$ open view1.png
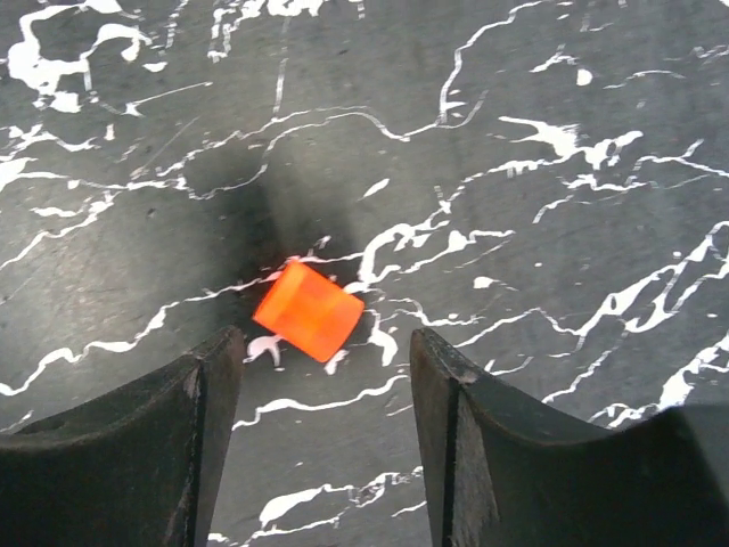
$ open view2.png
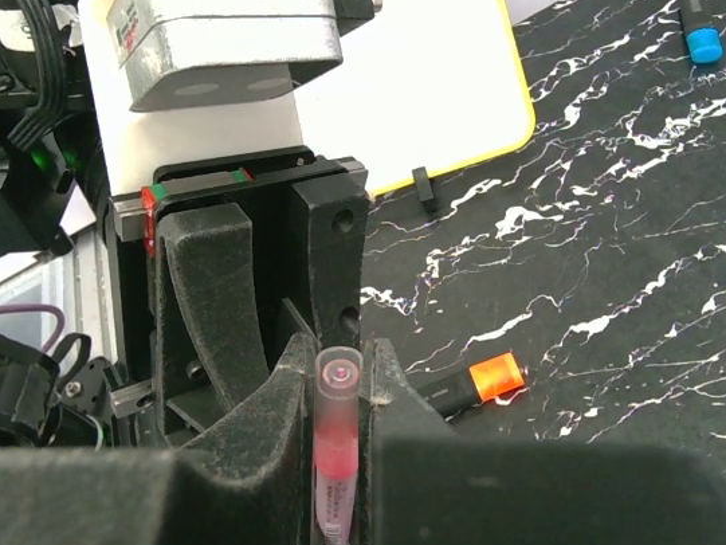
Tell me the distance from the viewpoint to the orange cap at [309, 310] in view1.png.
Approx. 173 mm
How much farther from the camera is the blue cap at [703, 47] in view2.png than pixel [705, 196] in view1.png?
312 mm
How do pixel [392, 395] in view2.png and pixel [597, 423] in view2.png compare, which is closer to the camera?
Pixel [392, 395] in view2.png
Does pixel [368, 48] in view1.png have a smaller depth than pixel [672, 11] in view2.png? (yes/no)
Yes
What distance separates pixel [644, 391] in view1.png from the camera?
Approx. 236 mm
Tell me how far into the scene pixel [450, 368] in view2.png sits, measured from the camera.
Approx. 445 mm
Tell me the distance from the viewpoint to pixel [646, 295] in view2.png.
Approx. 426 mm
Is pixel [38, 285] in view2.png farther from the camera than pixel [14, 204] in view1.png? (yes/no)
Yes
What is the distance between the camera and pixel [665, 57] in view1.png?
Approx. 206 mm
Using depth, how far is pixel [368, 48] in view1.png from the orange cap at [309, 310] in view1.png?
Approx. 95 mm
